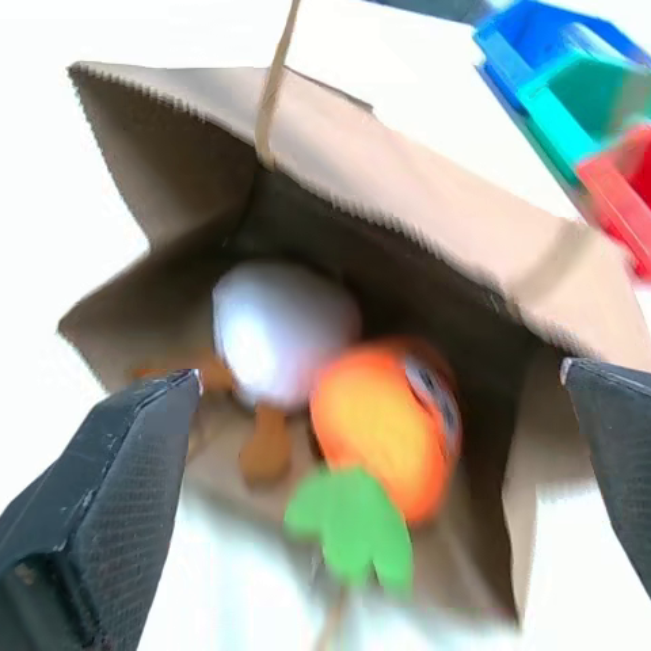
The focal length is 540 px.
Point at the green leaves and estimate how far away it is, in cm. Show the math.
Location: (349, 524)
Opposite edges: (305, 479), (410, 584)
Size in the image = √((410 - 305)² + (584 - 479)²) = 148 px
Actual size ≈ 4.7 cm
Distance from the camera = focal length × actual size / size in the image = 540 × 4.7 / 148 = 17.1 cm
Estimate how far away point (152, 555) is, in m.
0.08
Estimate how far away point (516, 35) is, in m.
0.55
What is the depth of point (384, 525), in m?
0.17
